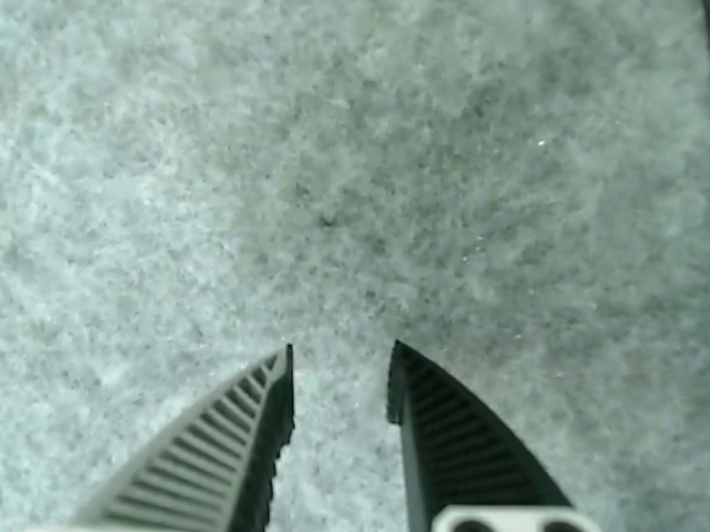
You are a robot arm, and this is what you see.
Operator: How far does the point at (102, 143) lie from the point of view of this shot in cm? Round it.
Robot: Approximately 14 cm.
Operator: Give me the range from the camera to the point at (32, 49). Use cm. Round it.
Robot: Its depth is about 13 cm.
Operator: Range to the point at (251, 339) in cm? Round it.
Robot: 14 cm, roughly.
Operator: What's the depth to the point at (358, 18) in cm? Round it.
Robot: Around 12 cm.
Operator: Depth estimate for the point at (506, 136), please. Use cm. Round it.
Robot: Its depth is about 12 cm.
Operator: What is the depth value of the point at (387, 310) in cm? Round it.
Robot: About 13 cm.
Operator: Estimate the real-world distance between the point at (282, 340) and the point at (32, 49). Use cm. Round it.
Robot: The distance is about 9 cm.
